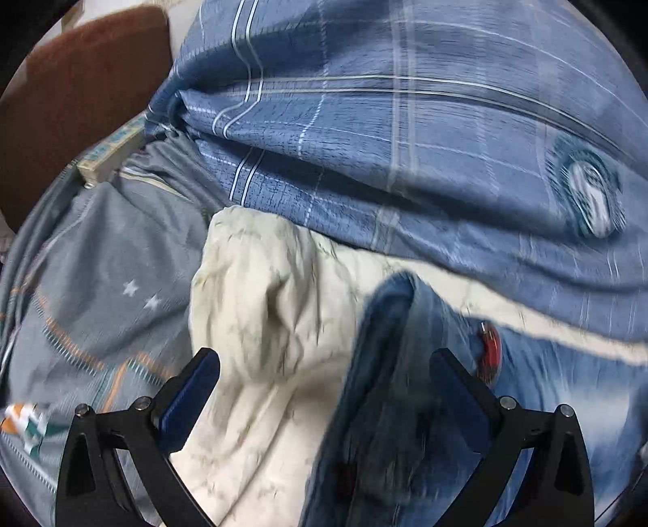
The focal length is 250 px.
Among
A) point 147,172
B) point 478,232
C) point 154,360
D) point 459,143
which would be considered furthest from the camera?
point 147,172

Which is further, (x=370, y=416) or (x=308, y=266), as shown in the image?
(x=308, y=266)

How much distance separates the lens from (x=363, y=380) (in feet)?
0.551

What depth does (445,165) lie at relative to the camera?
0.544 ft

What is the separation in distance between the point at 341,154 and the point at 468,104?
0.146 m

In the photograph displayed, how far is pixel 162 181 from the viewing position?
232 mm

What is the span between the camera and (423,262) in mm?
248

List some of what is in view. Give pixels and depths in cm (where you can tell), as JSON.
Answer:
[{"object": "blue jeans", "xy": [389, 405], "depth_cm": 15.9}, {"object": "grey star-print sheet", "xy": [101, 284]}, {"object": "red tag", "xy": [489, 349], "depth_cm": 17.6}]

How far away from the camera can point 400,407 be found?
15.7cm

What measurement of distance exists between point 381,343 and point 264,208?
171 mm

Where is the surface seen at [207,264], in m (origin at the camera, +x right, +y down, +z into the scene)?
(-0.084, -0.010, 0.167)

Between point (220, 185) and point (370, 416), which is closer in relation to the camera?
point (370, 416)

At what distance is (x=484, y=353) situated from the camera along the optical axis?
17.6 cm

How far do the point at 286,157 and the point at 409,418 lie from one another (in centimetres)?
24.6

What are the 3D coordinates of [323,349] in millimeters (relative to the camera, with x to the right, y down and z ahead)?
(1, 60, 208)

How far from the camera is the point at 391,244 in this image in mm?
245

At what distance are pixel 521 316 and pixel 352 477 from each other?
0.784 ft

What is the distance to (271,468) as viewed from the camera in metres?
0.160
